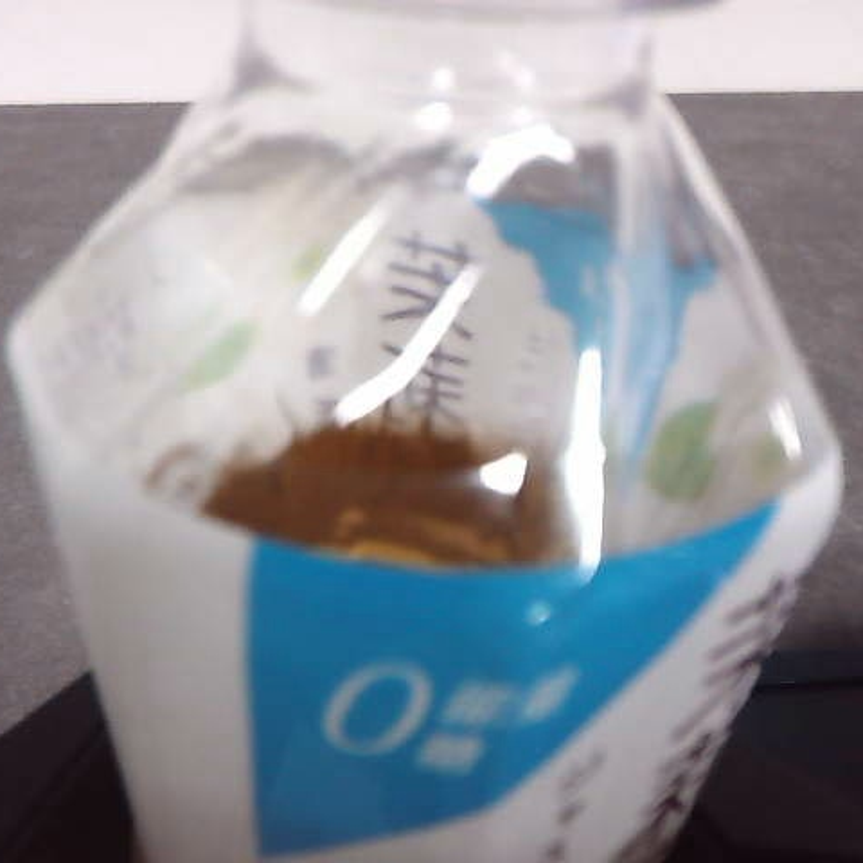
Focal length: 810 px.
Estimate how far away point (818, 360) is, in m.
0.364
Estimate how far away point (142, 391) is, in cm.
28.7
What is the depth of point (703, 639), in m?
0.226
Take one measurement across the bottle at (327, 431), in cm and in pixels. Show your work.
Real span ~ 31.4 cm
Edge pixels: (29, 431), (831, 431)
Apparent span = 831 - 29 = 802 px
